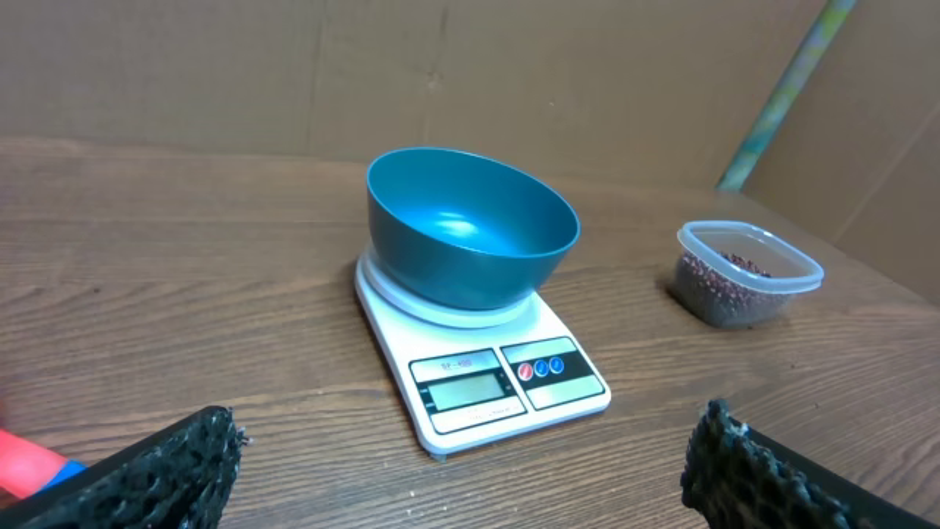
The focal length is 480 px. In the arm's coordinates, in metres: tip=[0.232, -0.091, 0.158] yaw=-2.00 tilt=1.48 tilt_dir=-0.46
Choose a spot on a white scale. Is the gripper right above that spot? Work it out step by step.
White scale: pixel (497, 376)
Going straight down, the gripper lands: below the image
Gap right in the image ≈ 0.060 m
Gap up in the image ≈ 0.178 m
Image right, in the arm's axes = (cos(yaw), sin(yaw)) = (cos(-2.00), sin(-2.00)) = (-0.416, -0.909)
Image up, in the arm's axes = (-sin(yaw), cos(yaw)) = (0.909, -0.416)
Move = gap right × image right + gap up × image up = 0.060 × (-0.416, -0.909) + 0.178 × (0.909, -0.416) = (0.137, -0.129) m
Target = tip + move = (0.232, -0.091) + (0.137, -0.129) = (0.369, -0.220) m
Distance to move = √(0.137² + (-0.129)²) = 0.188 m
Lined up (within 0.02 m)? 0.188 ≥ 0.02, so no
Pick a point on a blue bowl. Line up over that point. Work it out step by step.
Blue bowl: pixel (475, 228)
Going straight down, the gripper lands: below the image
Gap right in the image ≈ 0.038 m
Gap up in the image ≈ 0.336 m
Image right, in the arm's axes = (cos(yaw), sin(yaw)) = (cos(-2.00), sin(-2.00)) = (-0.416, -0.909)
Image up, in the arm's axes = (-sin(yaw), cos(yaw)) = (0.909, -0.416)
Move = gap right × image right + gap up × image up = 0.038 × (-0.416, -0.909) + 0.336 × (0.909, -0.416) = (0.290, -0.174) m
Target = tip + move = (0.232, -0.091) + (0.290, -0.174) = (0.522, -0.265) m
Distance to move = √(0.290² + (-0.174)²) = 0.338 m
Already lined up (within 0.02 m)? 0.338 ≥ 0.02, so no
